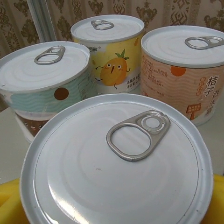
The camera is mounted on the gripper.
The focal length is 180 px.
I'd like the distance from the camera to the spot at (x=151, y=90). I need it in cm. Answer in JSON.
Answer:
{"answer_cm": 15.2}
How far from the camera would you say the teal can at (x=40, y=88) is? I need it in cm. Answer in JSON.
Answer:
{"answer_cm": 11.3}
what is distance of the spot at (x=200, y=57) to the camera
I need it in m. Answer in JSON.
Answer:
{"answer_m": 0.129}
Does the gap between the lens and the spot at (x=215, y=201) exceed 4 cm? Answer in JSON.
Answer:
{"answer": true}
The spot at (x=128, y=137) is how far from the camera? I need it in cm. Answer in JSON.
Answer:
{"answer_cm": 8.0}
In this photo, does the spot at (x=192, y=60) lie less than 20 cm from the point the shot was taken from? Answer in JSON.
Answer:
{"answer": true}
